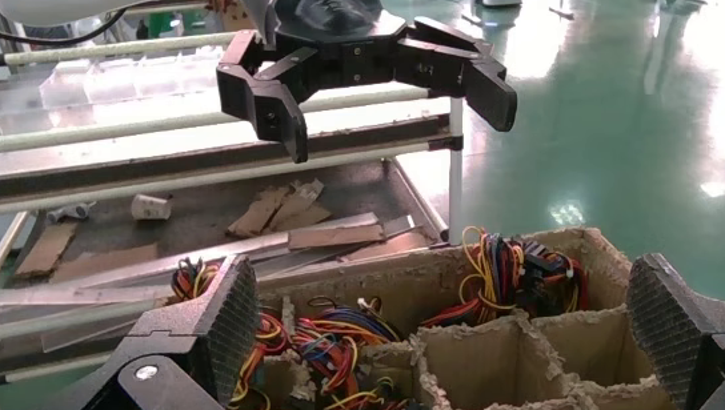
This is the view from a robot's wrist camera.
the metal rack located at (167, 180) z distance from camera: 1.11m
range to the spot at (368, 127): 1.18m
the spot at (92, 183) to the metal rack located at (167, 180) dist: 0.13m
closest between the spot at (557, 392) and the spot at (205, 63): the spot at (557, 392)
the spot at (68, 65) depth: 1.54m
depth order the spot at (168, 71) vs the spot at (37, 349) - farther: the spot at (168, 71)
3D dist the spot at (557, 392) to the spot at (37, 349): 1.19m
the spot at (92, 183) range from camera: 1.10m
